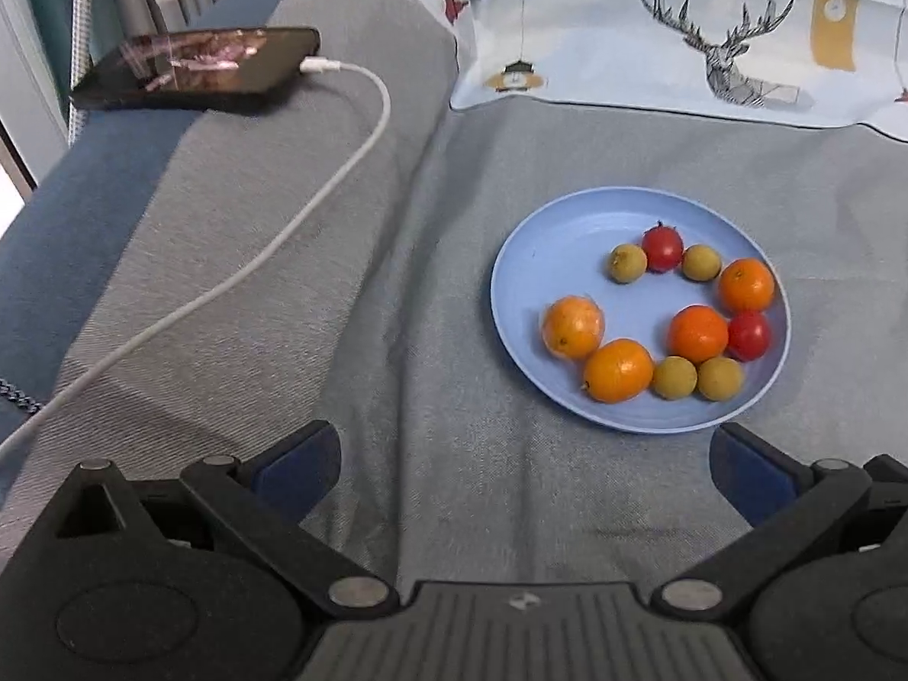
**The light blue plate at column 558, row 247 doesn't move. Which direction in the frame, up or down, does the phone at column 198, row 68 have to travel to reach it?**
Down

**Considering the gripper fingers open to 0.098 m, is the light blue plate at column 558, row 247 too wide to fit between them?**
Yes

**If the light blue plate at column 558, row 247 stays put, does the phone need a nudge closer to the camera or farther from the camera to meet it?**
Farther

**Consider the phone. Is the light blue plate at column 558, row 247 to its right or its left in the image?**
Right

